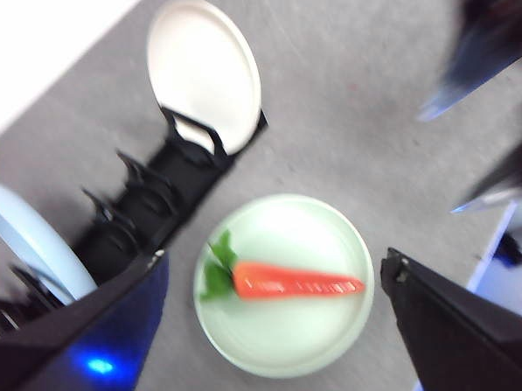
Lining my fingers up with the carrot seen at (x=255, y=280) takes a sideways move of 0.9 in to the left.
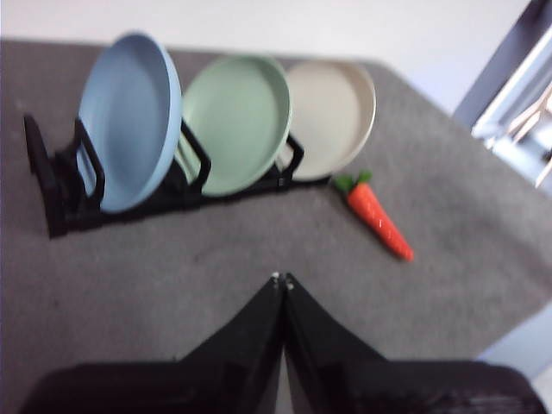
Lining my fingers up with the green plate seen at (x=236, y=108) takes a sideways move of 2.5 in to the left.
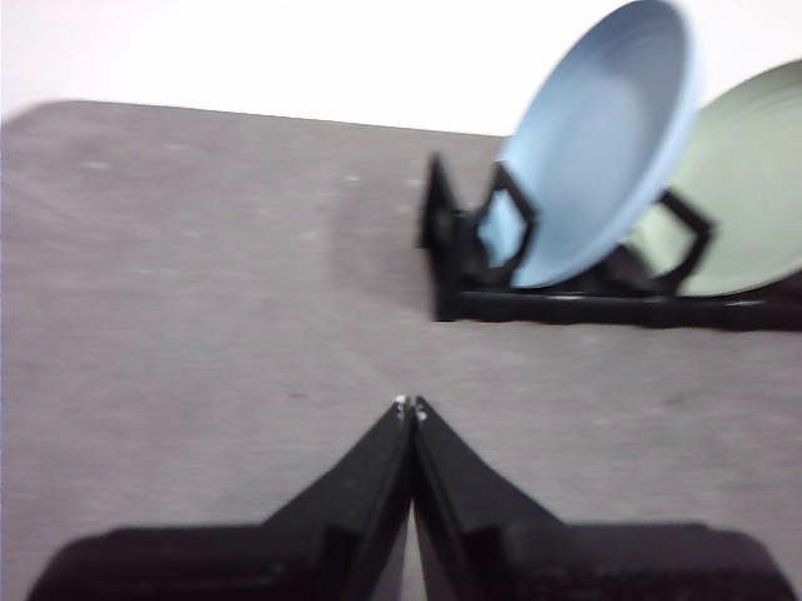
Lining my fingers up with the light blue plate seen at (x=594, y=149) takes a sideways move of 5.0 in to the right.
